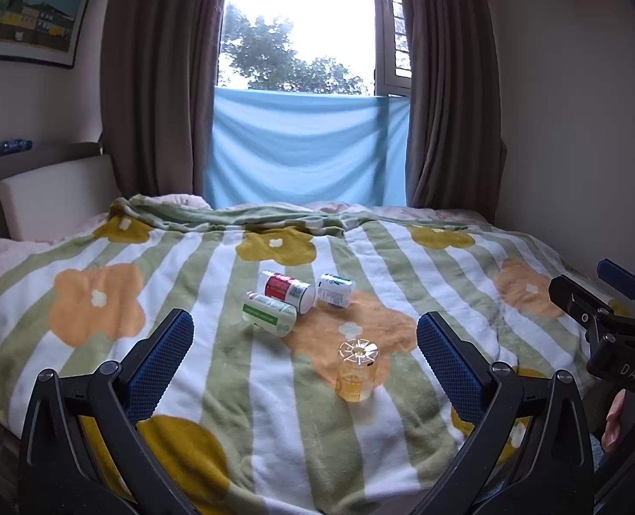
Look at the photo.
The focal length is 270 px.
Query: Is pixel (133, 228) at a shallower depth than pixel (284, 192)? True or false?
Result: true
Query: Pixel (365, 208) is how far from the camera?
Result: about 1.124 m
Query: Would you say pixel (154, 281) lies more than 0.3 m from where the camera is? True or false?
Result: true
